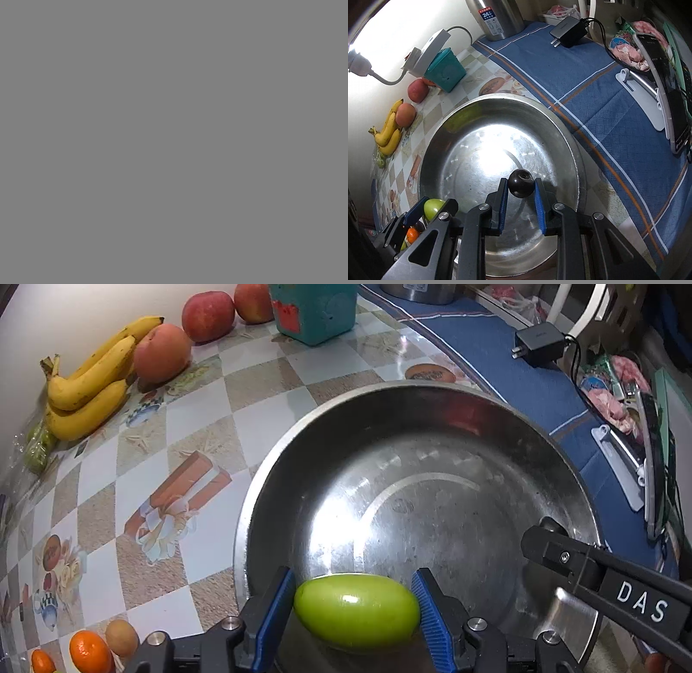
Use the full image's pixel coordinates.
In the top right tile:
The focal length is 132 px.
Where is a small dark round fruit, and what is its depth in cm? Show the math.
Position in the image: (521, 183)
Edge pixels: (507, 183), (534, 184)
Apparent size = sqrt((534 - 507)^2 + (184 - 183)^2) = 27 px
Real size ≈ 2.3 cm
Distance = focal length * real size / apparent size = 132 * 2.3 / 27 = 11.2 cm
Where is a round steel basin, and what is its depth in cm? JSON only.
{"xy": [468, 121], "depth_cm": 18.5}
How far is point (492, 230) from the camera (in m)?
0.06
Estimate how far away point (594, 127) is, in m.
0.14
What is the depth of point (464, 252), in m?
0.04
